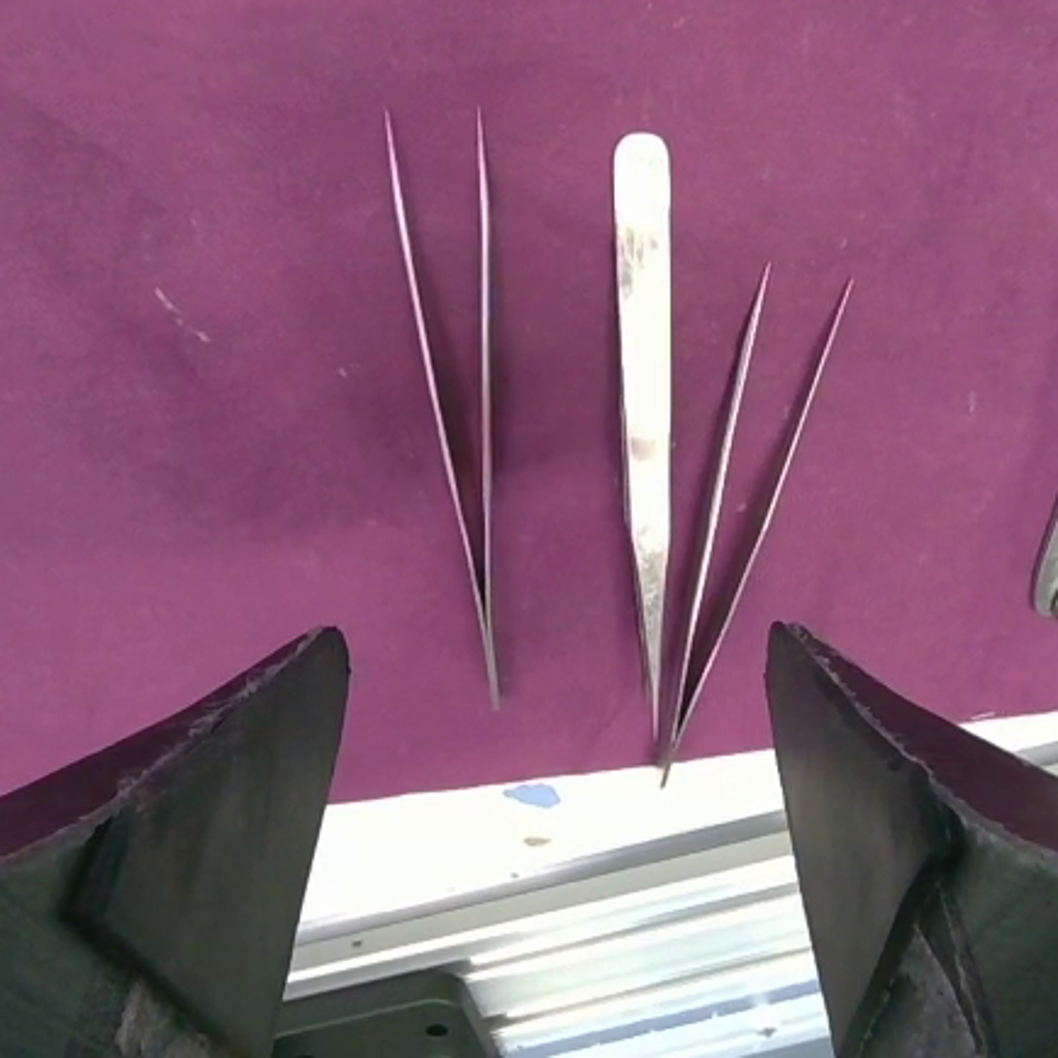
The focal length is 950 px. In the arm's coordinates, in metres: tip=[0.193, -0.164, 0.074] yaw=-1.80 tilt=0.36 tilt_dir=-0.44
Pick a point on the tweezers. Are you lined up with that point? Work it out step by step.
Tweezers: at (479, 547)
Going straight down, the gripper lands at: (545, 465)
Gap right in the image: about -0.015 m
Gap up in the image: about -0.019 m
Image right, in the arm's axes = (cos(yaw), sin(yaw)) = (cos(-1.80), sin(-1.80)) = (-0.227, -0.974)
Image up, in the arm's axes = (-sin(yaw), cos(yaw)) = (0.974, -0.227)
Move = gap right * image right + gap up * image up = -0.015 * (-0.227, -0.974) + (-0.019) * (0.974, -0.227) = (-0.015, 0.019) m
Goal = tip + move = (0.193, -0.164) + (-0.015, 0.019) = (0.178, -0.145) m
Length of the move = sqrt((-0.015)^2 + 0.019^2) = 0.024 m
Lined up (within 0.02 m)? 0.024 >= 0.02, so no
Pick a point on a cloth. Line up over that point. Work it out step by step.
Cloth: at (125, 447)
Going straight down, the gripper lands at: (545, 465)
Gap right in the image: about -0.084 m
Gap up in the image: about 0.008 m
Image right, in the arm's axes = (cos(yaw), sin(yaw)) = (cos(-1.80), sin(-1.80)) = (-0.227, -0.974)
Image up, in the arm's axes = (-sin(yaw), cos(yaw)) = (0.974, -0.227)
Move = gap right * image right + gap up * image up = -0.084 * (-0.227, -0.974) + 0.008 * (0.974, -0.227) = (0.027, 0.080) m
Goal = tip + move = (0.193, -0.164) + (0.027, 0.080) = (0.220, -0.084) m
Length of the move = sqrt(0.027^2 + 0.080^2) = 0.084 m
Lined up already (within 0.02 m)? 0.084 >= 0.02, so no
